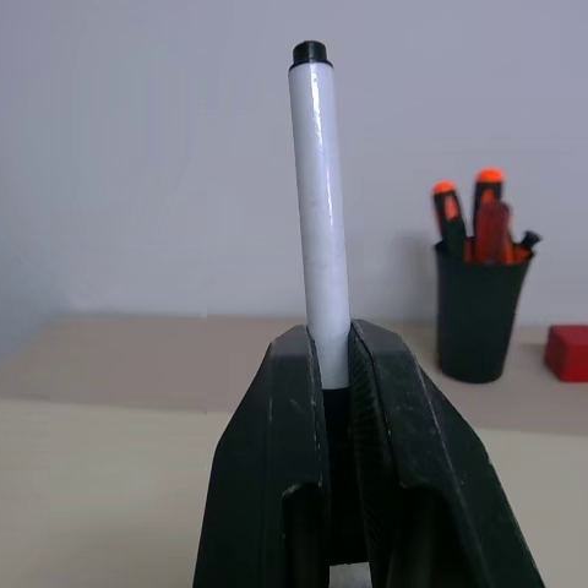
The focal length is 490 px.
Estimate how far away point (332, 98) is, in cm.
9.8
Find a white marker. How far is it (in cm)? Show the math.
Position in the image: (317, 208)
Edges: (310, 63), (333, 386)
Apparent size = √((333 − 310)² + (386 − 63)²) = 324 px
Real size ≈ 6.4 cm
Depth = focal length × real size / apparent size = 490 × 6.4 / 324 = 9.7 cm
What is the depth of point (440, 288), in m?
0.444
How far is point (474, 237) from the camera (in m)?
0.410
